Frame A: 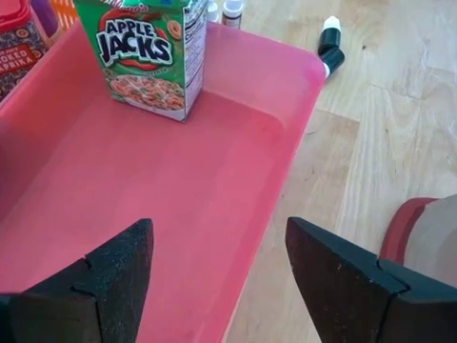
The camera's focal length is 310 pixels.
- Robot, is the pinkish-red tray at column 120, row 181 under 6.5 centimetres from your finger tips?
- No.
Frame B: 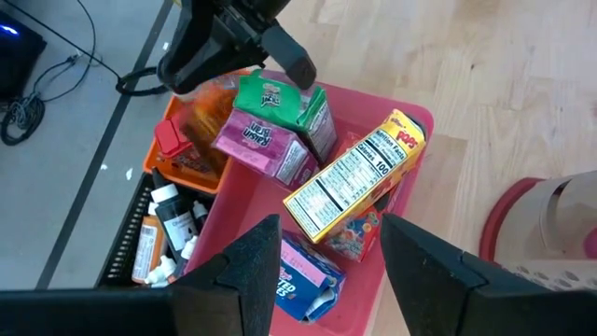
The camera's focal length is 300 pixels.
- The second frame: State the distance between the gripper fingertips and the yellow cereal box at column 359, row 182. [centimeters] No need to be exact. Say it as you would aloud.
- Thirteen centimetres.
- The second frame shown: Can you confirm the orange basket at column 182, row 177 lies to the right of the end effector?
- No.
